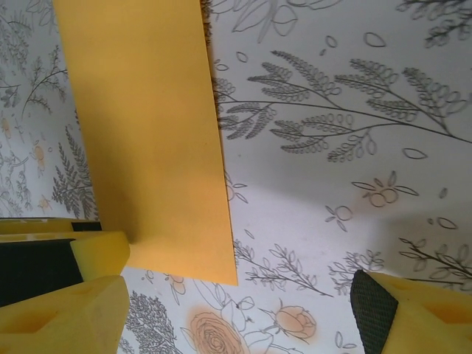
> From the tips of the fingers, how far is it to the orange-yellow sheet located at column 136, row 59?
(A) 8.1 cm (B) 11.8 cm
B
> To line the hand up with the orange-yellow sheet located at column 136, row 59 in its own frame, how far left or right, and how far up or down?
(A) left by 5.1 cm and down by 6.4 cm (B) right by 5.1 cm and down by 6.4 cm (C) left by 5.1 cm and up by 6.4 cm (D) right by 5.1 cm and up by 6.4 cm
C
